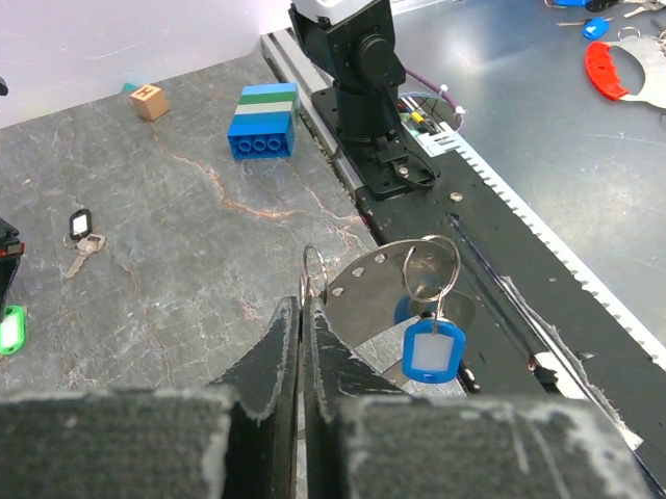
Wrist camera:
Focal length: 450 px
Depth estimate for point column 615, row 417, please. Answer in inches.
around 11.1 inches
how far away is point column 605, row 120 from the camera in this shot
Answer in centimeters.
around 46.6 centimeters
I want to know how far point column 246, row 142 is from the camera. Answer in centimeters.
around 47.6 centimeters
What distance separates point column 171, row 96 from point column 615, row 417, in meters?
around 0.587 meters
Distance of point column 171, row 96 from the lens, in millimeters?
around 593 millimeters
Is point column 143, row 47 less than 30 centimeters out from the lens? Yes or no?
no
